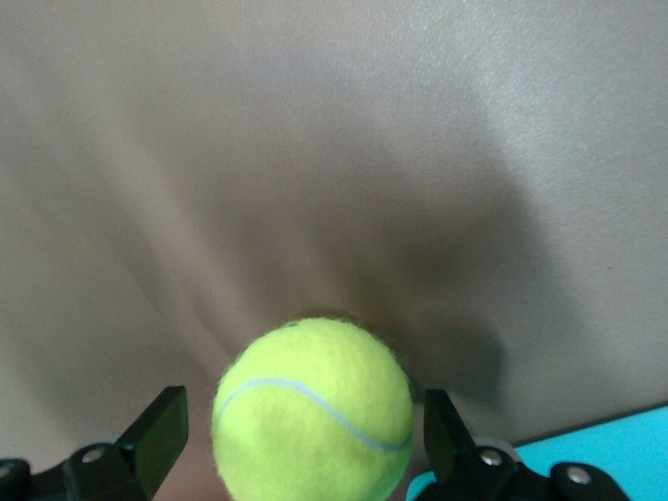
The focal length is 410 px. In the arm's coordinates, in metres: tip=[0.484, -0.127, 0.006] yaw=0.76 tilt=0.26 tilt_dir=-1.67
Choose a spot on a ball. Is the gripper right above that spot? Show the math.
Ball: pixel (311, 416)
Where the gripper would land: (314, 388)
Gap right in the picture ≈ 0.012 m
Gap up in the picture ≈ 0.026 m (measured parallel to the ground, though from here the point appears below the landing spot)
Picture right, in the arm's axes = (cos(yaw), sin(yaw)) = (cos(0.76), sin(0.76)) = (0.725, 0.689)
Picture up, in the arm's axes = (-sin(yaw), cos(yaw)) = (-0.689, 0.725)
Move = gap right × picture right + gap up × picture up = 0.012 × (0.725, 0.689) + 0.026 × (-0.689, 0.725) = (-0.009, 0.027) m
Goal = tip + move = (0.484, -0.127) + (-0.009, 0.027) = (0.475, -0.100) m
Length of the move = √((-0.009)² + 0.027²) = 0.028 m
Lined up (within 0.02 m)? 0.028 ≥ 0.02, so no
